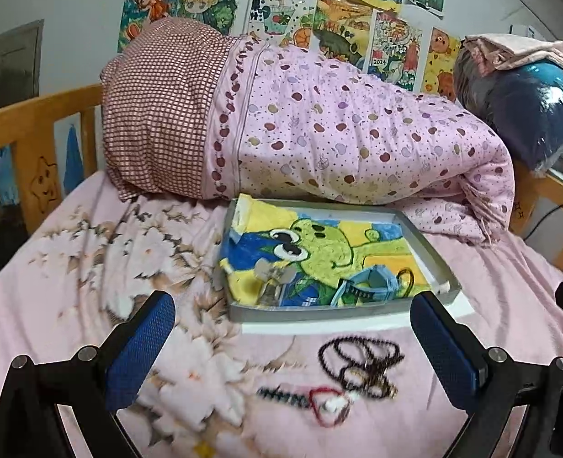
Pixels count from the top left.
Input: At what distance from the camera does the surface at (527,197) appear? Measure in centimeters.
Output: It's about 52.2 cm away.
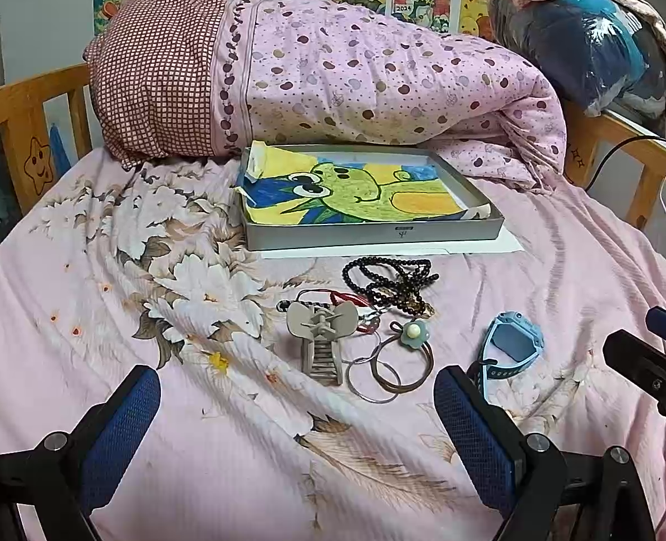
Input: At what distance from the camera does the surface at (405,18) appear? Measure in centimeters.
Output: It's about 103.5 cm away.
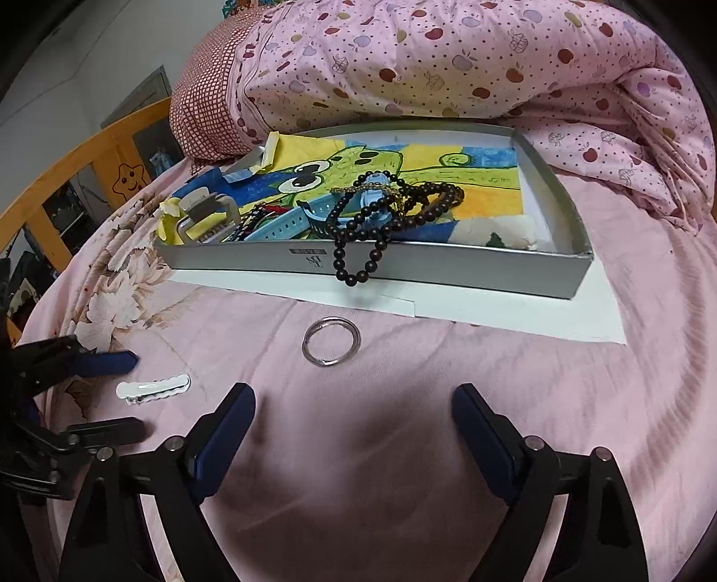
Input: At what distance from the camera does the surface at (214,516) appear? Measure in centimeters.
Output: It's about 8.8 cm away.
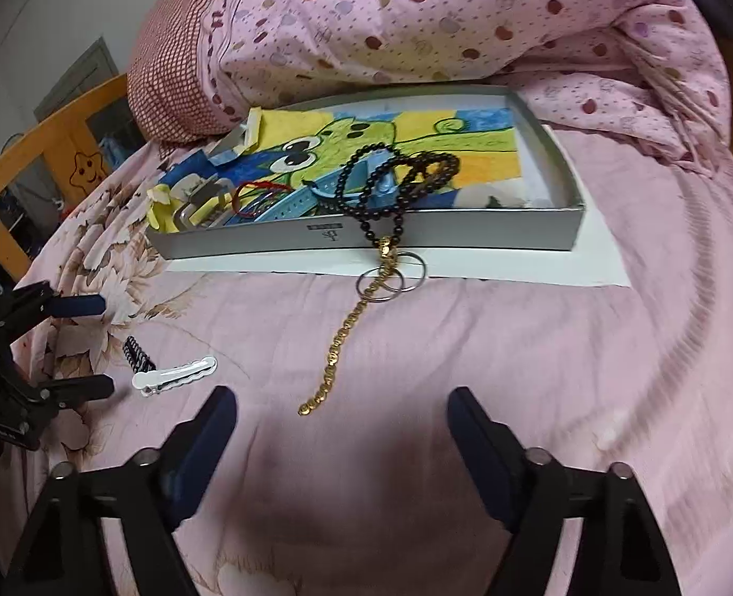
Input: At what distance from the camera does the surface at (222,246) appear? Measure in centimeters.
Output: It's about 23.5 cm away.
